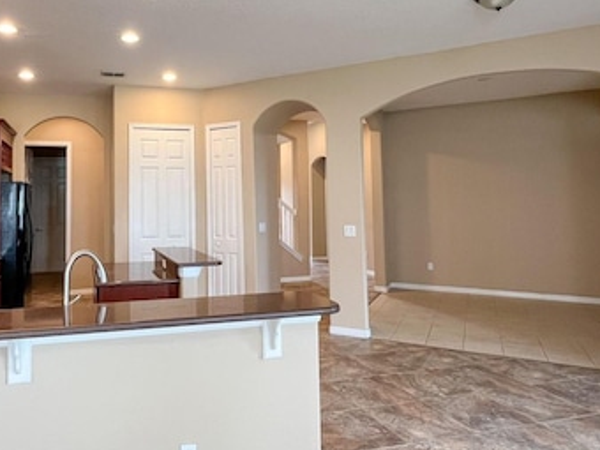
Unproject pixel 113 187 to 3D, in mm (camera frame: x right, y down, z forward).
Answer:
(-2299, -459, 5640)

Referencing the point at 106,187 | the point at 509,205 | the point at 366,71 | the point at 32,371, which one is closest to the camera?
the point at 32,371

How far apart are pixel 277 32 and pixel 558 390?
11.7 feet

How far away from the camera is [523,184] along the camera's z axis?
25.6ft

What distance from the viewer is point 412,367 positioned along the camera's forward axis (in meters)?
4.66

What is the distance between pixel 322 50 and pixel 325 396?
10.1 feet

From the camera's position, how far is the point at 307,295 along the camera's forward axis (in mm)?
2324

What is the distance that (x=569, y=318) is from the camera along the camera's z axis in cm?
677

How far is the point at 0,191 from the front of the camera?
4948 millimetres

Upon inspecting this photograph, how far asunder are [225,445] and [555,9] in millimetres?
3956

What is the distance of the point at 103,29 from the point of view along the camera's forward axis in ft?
12.1

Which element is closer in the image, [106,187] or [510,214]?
[106,187]

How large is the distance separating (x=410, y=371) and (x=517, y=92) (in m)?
4.49

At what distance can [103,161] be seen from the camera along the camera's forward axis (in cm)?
739

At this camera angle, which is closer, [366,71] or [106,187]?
[366,71]

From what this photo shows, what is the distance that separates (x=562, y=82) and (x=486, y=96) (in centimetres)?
99

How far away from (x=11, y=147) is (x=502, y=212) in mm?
7041

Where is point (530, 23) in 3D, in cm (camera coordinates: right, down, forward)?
(184, -170, 440)

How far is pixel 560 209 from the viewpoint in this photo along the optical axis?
7.68 m

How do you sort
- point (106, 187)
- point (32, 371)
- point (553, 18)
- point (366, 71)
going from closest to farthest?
point (32, 371) < point (553, 18) < point (366, 71) < point (106, 187)

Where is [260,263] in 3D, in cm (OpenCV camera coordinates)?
(-54, 45, 608)

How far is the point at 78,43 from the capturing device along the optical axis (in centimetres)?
397
